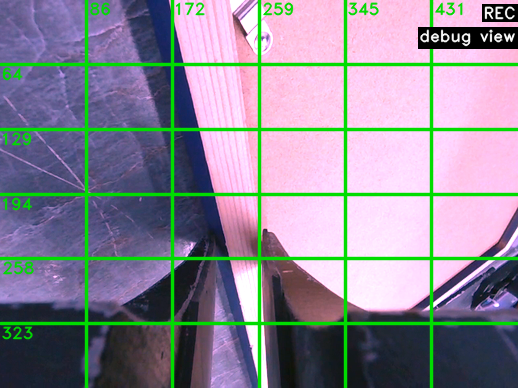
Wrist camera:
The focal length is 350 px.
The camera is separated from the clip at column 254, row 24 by 99 millimetres.
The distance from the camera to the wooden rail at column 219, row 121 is 106 millimetres.
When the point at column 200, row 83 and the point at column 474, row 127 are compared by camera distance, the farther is the point at column 474, row 127.
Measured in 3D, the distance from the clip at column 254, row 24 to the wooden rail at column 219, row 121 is 29 millimetres.
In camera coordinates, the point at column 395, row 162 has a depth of 181 millimetres.
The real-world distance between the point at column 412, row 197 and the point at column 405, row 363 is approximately 200 millimetres.
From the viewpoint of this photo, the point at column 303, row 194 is 156 millimetres away.
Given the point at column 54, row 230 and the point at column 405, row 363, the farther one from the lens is the point at column 54, row 230.
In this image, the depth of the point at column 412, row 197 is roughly 214 millimetres.
